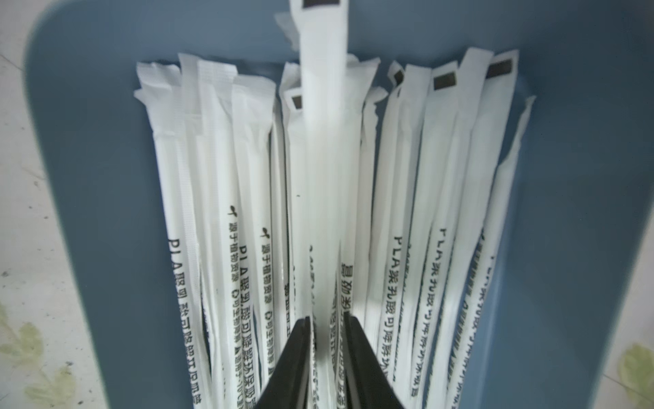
Image-frame vertical shift to point the jaws at the straws at 248,184 = up
forward end effector travel left to the straws at 248,184 (m) = 0.03
L/R of the straws at 248,184 w.r.t. gripper = left
